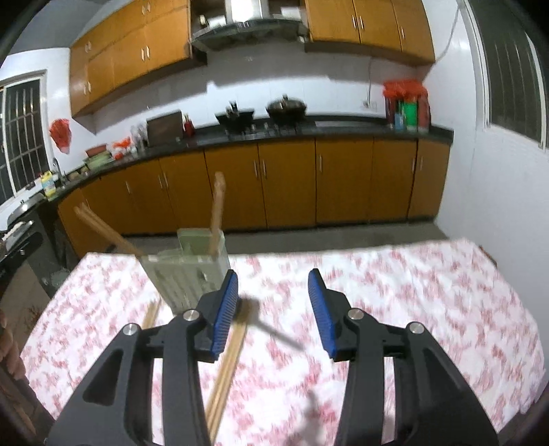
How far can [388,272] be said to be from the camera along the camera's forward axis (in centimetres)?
38.2

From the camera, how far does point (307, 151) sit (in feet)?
4.32

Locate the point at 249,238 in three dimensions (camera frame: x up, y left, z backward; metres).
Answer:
(-0.114, 0.181, -1.631)

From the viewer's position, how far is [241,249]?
1517 mm

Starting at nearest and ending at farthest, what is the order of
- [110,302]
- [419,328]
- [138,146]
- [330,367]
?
[419,328], [330,367], [110,302], [138,146]

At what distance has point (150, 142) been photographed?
1749 mm

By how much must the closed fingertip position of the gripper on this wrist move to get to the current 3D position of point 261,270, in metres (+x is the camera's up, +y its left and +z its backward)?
(-0.060, 0.025, -0.299)

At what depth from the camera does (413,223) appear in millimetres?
1559

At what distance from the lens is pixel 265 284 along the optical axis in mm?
394

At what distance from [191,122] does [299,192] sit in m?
1.22

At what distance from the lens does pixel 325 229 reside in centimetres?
164.3

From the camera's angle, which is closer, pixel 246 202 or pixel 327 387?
pixel 327 387

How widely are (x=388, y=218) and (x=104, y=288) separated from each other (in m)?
1.80

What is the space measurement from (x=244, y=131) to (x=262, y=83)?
0.55m

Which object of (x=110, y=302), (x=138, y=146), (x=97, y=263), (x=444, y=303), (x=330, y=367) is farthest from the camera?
(x=138, y=146)

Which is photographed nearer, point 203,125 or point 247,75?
point 247,75

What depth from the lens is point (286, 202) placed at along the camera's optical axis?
1.52 meters

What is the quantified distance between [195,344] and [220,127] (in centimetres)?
196.5

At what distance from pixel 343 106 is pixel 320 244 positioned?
1239mm

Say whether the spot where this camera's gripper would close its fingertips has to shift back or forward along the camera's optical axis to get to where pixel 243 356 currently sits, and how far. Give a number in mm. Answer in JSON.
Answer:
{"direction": "forward", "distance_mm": 136}

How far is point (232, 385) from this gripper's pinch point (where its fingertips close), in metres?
0.22

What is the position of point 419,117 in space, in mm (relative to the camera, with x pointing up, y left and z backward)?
(938, -1286, -1352)

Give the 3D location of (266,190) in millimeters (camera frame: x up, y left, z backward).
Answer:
(232, 46, -1477)

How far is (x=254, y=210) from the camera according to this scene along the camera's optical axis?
1.56 m

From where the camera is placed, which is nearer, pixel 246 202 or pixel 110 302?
pixel 110 302

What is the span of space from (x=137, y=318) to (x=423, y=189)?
1878 mm

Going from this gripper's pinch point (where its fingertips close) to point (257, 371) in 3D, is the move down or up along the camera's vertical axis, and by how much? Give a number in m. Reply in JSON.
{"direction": "down", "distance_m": 0.171}
